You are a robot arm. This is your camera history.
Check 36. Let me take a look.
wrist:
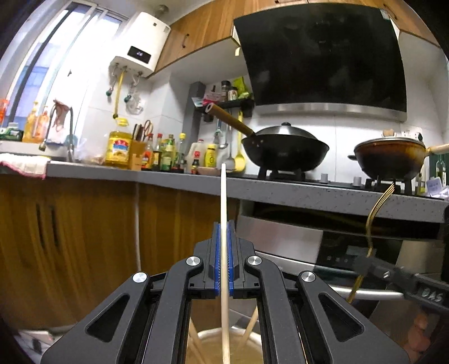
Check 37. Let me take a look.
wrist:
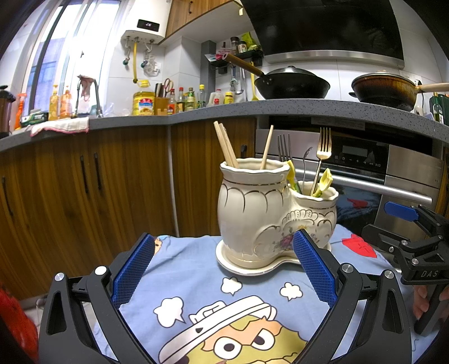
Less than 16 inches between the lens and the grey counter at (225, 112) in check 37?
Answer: No.
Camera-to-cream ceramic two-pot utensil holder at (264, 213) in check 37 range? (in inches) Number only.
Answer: 6.9
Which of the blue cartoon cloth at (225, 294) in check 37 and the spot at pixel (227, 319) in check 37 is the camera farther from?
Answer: blue cartoon cloth at (225, 294) in check 37
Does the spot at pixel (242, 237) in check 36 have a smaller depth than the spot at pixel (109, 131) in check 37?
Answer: Yes.
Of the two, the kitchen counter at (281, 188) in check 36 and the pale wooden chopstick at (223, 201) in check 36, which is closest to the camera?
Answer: pale wooden chopstick
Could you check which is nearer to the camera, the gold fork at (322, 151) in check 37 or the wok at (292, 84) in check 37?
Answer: gold fork
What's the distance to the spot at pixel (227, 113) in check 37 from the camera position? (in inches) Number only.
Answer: 20.4
